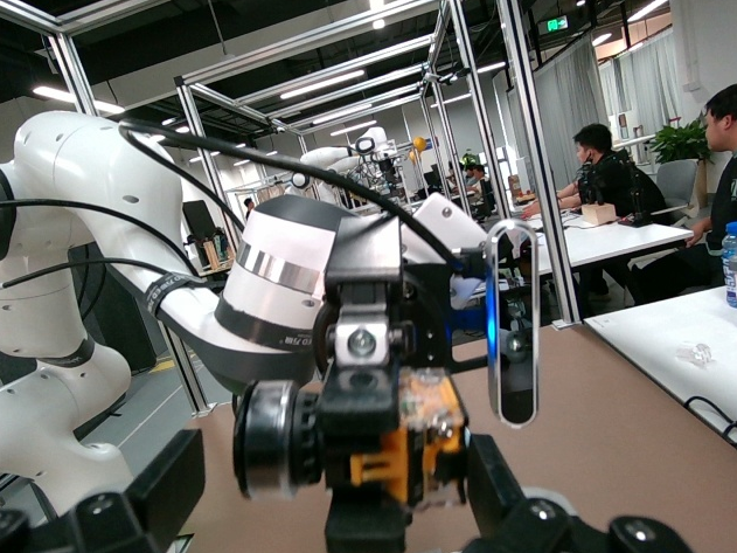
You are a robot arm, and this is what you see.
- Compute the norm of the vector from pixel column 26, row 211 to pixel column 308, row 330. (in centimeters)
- 34.5 centimeters
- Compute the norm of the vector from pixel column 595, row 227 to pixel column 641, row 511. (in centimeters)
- 220.2 centimeters
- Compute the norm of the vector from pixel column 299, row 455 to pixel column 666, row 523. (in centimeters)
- 66.8 centimeters
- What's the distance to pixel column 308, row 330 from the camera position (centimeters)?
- 27.8 centimeters
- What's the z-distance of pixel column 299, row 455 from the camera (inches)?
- 5.7 inches
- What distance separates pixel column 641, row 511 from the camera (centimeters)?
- 61.8 centimeters
